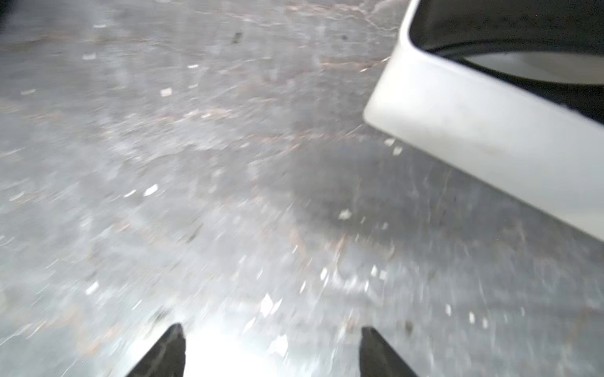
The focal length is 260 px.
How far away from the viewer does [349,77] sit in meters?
0.183

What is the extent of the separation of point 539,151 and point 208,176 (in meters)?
0.175

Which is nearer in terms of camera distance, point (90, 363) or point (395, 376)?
point (395, 376)

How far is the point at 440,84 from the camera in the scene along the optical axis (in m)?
0.113

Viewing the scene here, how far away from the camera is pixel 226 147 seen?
181 mm

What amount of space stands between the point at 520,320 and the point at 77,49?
34.8 centimetres

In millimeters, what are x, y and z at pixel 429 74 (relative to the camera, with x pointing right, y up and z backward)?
(50, 43, -111)

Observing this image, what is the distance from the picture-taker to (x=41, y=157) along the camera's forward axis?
7.17 inches

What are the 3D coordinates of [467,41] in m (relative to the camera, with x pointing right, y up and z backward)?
(0.054, 0.045, -0.092)

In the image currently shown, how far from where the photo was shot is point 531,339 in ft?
0.553

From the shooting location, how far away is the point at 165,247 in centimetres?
17.6

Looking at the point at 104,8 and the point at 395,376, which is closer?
the point at 395,376

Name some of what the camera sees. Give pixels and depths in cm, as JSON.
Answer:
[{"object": "storage roll", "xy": [525, 146], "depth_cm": 12.4}]

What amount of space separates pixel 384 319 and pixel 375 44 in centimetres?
16.8

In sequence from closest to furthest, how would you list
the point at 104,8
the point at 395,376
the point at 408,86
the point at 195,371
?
the point at 395,376
the point at 408,86
the point at 195,371
the point at 104,8

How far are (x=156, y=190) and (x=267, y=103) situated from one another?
0.320 feet

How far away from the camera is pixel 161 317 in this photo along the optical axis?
17.2cm

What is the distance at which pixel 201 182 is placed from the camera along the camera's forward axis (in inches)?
7.04
